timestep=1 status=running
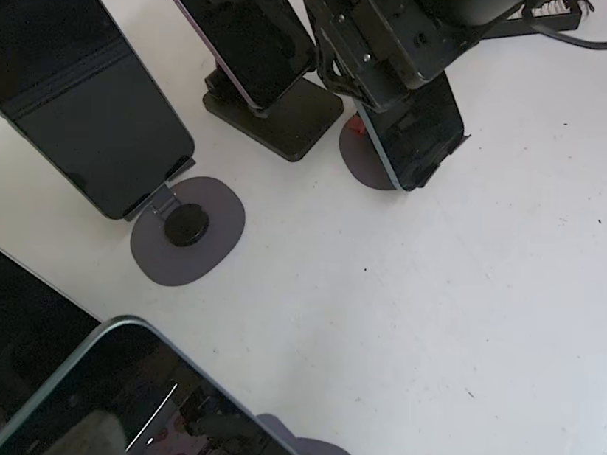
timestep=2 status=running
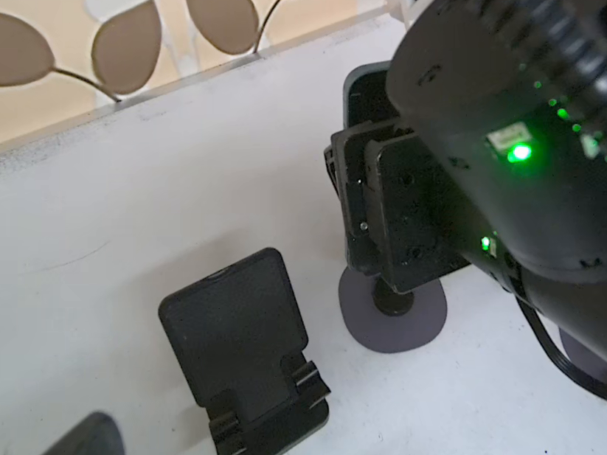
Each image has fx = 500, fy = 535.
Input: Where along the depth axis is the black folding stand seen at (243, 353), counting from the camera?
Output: 29.5 centimeters
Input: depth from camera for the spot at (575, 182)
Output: 9.1 centimeters
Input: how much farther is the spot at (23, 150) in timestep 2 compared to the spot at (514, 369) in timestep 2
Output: 14.4 centimeters
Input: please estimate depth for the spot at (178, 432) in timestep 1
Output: 18.8 centimeters
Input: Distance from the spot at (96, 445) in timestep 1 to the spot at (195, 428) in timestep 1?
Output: 9.8 centimeters
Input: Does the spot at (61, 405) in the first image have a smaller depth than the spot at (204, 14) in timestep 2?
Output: Yes
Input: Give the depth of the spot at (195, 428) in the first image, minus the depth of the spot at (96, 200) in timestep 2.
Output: -27.0 centimeters
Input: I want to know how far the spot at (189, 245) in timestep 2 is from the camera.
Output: 43.1 centimeters
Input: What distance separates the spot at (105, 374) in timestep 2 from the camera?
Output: 37.8 centimeters
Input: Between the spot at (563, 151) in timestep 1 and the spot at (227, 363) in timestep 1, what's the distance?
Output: 28.0 centimeters
